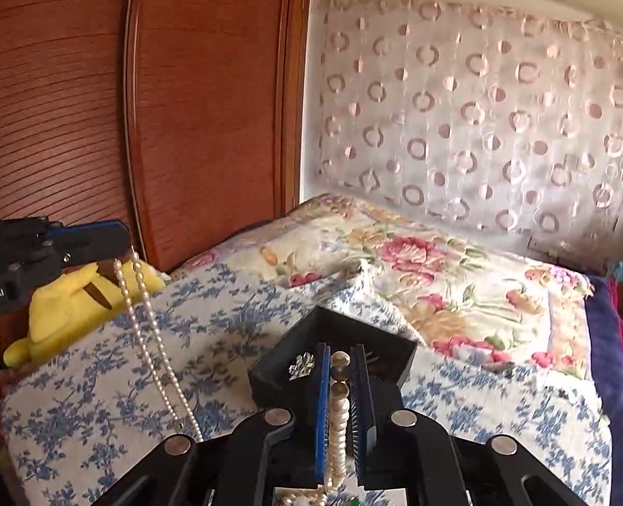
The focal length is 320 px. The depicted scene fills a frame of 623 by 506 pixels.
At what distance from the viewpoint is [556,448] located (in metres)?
0.223

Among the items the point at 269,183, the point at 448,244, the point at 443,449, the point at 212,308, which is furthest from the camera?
the point at 269,183

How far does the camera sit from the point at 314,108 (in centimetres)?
223.1

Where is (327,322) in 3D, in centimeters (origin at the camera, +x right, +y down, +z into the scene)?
(1.8, 8.1, 36.8)

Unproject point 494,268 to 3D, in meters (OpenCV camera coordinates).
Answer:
(0.709, 0.051, 1.113)

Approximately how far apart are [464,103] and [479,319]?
4.773 feet

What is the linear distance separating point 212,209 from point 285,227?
29.9cm

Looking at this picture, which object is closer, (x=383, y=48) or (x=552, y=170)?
(x=552, y=170)

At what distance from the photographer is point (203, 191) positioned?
3.658 ft

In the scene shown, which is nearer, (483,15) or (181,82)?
(181,82)

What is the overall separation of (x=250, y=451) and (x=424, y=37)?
7.254 feet

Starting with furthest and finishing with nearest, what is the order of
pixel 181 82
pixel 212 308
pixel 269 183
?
pixel 269 183 → pixel 181 82 → pixel 212 308

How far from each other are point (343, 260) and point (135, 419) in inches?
36.77

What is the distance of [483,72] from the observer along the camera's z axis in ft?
4.967

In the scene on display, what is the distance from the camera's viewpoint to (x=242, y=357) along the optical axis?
1.225 ft

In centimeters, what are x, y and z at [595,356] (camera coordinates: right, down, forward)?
(85.5, 30.0, 65.6)

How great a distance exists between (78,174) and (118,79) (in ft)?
0.955

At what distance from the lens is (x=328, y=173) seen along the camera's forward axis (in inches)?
94.16

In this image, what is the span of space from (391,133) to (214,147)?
1330mm

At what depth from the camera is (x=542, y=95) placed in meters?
1.355

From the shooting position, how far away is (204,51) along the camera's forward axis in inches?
35.17

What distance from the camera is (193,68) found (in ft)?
2.921

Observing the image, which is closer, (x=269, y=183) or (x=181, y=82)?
(x=181, y=82)
